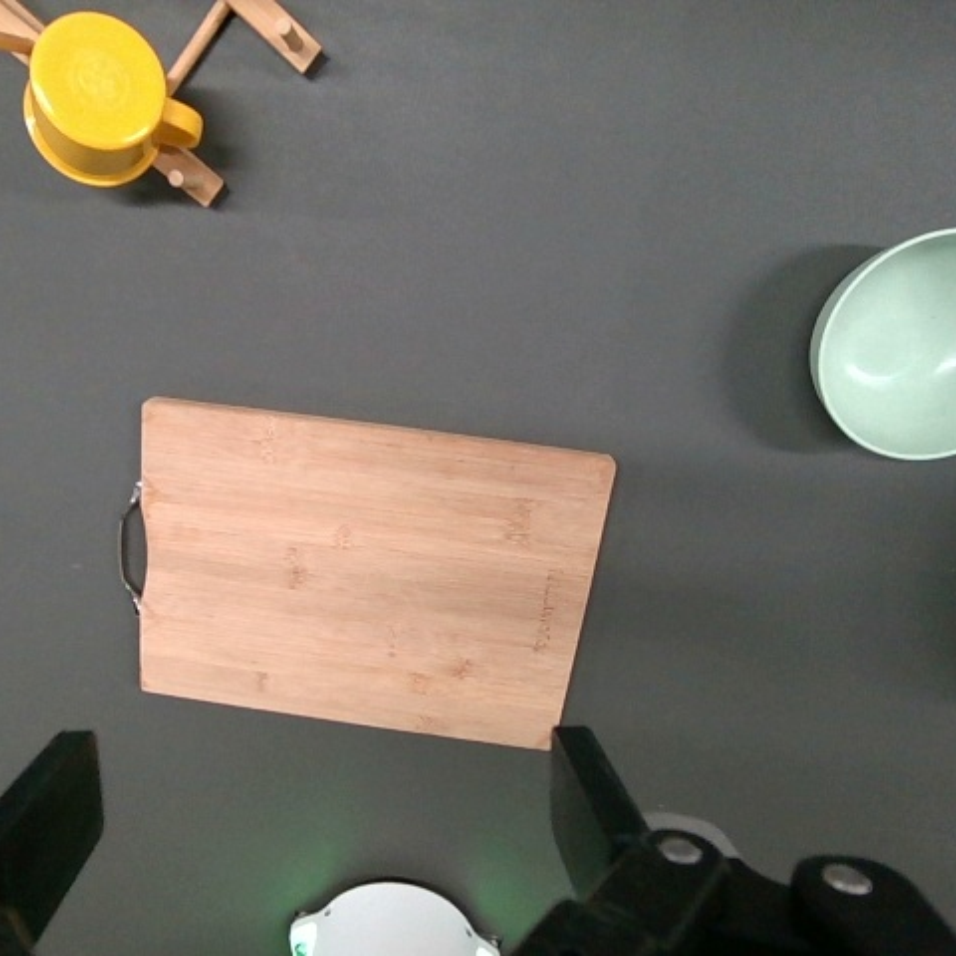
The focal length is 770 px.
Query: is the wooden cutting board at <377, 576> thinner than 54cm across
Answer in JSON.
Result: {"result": true}
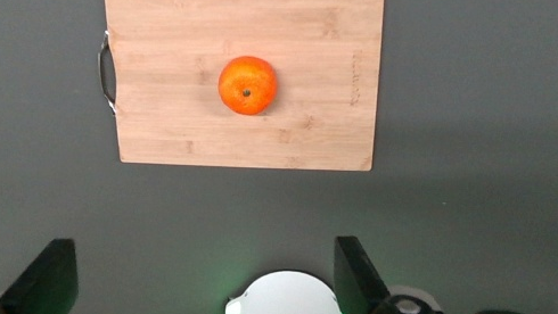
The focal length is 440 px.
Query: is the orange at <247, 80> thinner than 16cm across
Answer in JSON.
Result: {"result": true}
